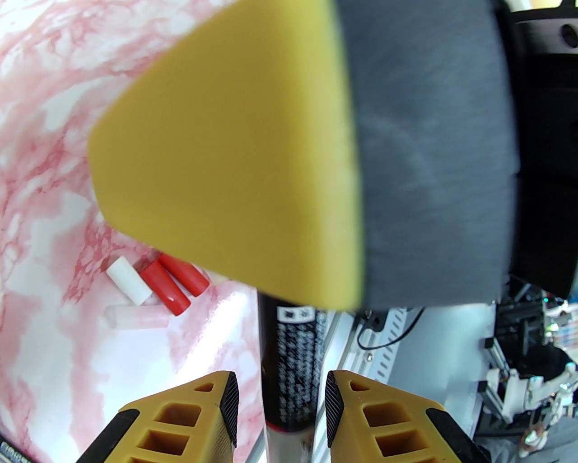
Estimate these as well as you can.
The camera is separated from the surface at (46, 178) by 6.2 inches.
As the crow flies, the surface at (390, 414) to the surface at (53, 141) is 9.8 inches.
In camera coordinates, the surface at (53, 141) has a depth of 6.5 inches.
